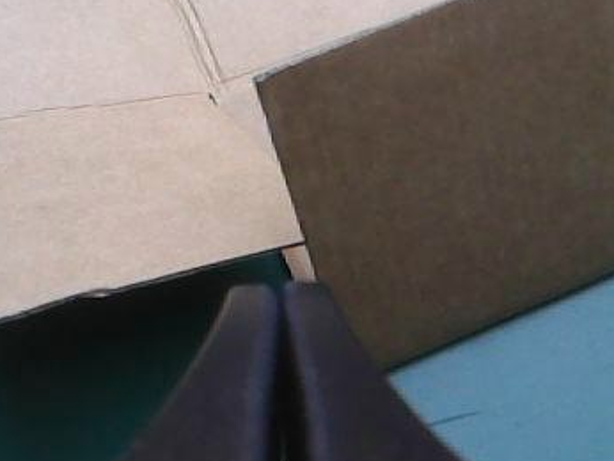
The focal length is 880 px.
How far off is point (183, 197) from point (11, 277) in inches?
2.18

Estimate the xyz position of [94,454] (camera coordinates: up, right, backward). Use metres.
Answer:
(-0.059, -0.056, -0.240)

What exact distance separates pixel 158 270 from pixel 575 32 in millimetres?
123

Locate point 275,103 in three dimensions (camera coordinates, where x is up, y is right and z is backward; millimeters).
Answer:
(27, -6, -182)

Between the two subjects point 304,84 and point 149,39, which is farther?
point 149,39

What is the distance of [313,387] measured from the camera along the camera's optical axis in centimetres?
9.1

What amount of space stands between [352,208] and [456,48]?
0.144ft

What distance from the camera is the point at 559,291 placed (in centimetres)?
24.7

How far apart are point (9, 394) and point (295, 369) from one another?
17.5 centimetres

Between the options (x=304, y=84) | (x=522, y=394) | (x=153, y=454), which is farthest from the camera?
(x=522, y=394)

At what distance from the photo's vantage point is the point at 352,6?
0.29m

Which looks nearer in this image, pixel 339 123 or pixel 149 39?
pixel 339 123

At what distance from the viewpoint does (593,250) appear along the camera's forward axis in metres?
0.24

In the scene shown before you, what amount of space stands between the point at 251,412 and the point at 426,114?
0.12 metres

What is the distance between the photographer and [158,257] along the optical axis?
0.24 metres

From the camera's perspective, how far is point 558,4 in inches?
7.56

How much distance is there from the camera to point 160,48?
0.29 m

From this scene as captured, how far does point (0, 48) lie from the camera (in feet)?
0.98

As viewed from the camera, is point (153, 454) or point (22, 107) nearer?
point (153, 454)

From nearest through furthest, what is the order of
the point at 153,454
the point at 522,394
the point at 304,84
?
1. the point at 153,454
2. the point at 304,84
3. the point at 522,394

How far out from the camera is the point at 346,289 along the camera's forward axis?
0.22 meters

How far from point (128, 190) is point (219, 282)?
3.9cm

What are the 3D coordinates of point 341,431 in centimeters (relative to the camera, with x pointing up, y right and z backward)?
(-1.8, 0.3, -8.3)
